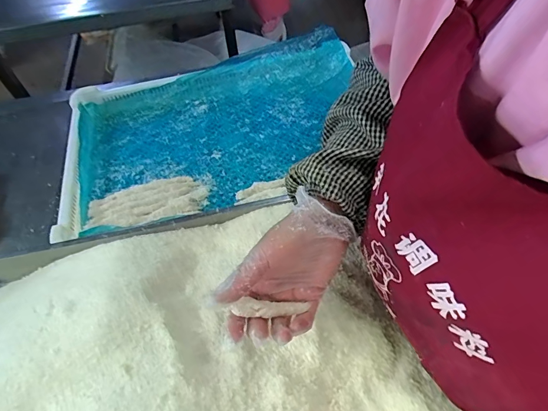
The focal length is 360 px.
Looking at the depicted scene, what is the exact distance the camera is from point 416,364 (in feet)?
1.31

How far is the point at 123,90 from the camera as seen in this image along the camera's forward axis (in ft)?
2.53

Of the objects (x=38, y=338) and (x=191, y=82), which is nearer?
(x=38, y=338)

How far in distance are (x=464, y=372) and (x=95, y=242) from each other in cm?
46.3

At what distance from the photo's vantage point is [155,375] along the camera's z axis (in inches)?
15.30

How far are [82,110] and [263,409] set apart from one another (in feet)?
2.21

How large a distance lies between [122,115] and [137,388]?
584mm

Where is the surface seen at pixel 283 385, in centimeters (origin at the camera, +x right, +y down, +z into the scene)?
(1.0, 19.4, 38.7)

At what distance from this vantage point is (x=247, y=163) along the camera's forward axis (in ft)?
2.20

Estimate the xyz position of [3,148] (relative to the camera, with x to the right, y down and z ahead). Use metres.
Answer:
(-0.563, -0.118, 0.746)

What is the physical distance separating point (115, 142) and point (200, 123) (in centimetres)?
17.3

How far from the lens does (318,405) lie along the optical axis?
1.269 ft

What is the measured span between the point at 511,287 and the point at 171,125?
26.93 inches

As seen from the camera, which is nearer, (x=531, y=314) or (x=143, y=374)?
(x=531, y=314)

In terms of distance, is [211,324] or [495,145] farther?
[211,324]

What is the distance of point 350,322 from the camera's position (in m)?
0.43

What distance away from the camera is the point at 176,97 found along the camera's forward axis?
2.566ft

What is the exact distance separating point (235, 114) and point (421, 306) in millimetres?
587

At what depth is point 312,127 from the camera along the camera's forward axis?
718 millimetres

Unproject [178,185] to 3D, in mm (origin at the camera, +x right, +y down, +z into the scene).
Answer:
(-169, -36, 632)

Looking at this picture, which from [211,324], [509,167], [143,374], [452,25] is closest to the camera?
[509,167]

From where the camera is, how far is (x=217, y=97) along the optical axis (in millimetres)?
790

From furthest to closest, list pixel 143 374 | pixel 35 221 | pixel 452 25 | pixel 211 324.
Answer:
pixel 35 221, pixel 211 324, pixel 143 374, pixel 452 25
